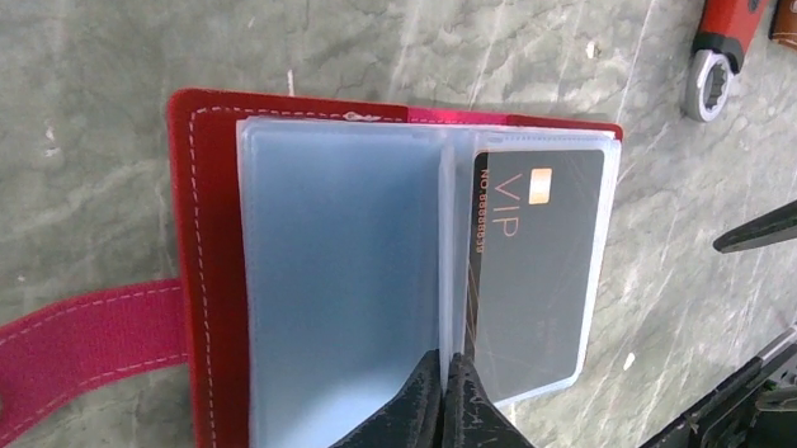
Measuring in pixels up from the bottom edge of the photo, is the dark credit card at 536,187 at a lesser height than the red-handled wrench at 708,85? Format: JSON
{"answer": "yes"}
Wiping the photo from its left edge toward its right edge, which gets reached sooner, the dark credit card at 536,187 or the red-handled wrench at 708,85? Format: JSON
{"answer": "the dark credit card"}
If the dark credit card at 536,187 were knocked directly away from the red-handled wrench at 708,85, would it slide toward the left or right edge of the picture? Format: JSON
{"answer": "left"}
Using screen coordinates where y increases downward, is the dy needed to move a cursor from the red-handled wrench at 708,85 to the dark credit card at 536,187 positive or negative? Format: JSON
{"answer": "positive"}
